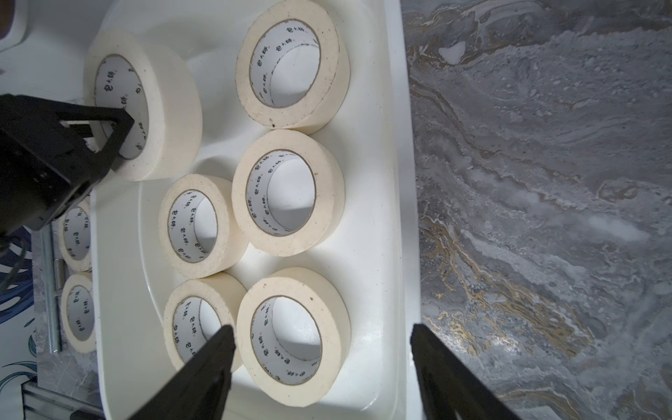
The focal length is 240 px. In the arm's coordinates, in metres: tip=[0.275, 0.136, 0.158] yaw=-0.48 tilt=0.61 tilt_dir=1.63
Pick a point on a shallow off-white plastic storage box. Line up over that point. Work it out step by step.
Shallow off-white plastic storage box: pixel (367, 257)
Where the gripper would land: (377, 268)
Offset right in the image ≈ -0.010 m
Offset up in the image ≈ 0.011 m
Image right, in the arm's axes = (cos(yaw), sin(yaw)) = (cos(-0.48), sin(-0.48)) = (0.887, -0.462)
Image up, in the arm's axes = (-sin(yaw), cos(yaw)) = (0.462, 0.887)
Move = offset right × image right + offset up × image up = -0.010 × (0.887, -0.462) + 0.011 × (0.462, 0.887) = (-0.004, 0.014) m
New position = tip + move = (0.275, 0.136) + (-0.004, 0.014) = (0.271, 0.150) m
Distance to move = √((-0.004)² + 0.014²) = 0.015 m
Lined up before moving (within 0.02 m)? 0.015 < 0.02, so yes
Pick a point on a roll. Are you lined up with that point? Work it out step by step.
Roll: pixel (138, 77)
Where the gripper would land: (377, 268)
Offset right in the image ≈ -0.196 m
Offset up in the image ≈ 0.164 m
Image right, in the arm's axes = (cos(yaw), sin(yaw)) = (cos(-0.48), sin(-0.48)) = (0.887, -0.462)
Image up, in the arm's axes = (-sin(yaw), cos(yaw)) = (0.462, 0.887)
Move = offset right × image right + offset up × image up = -0.196 × (0.887, -0.462) + 0.164 × (0.462, 0.887) = (-0.098, 0.236) m
New position = tip + move = (0.275, 0.136) + (-0.098, 0.236) = (0.177, 0.372) m
Distance to move = √((-0.098)² + 0.236²) = 0.256 m
Lined up (within 0.02 m)? 0.256 ≥ 0.02, so no
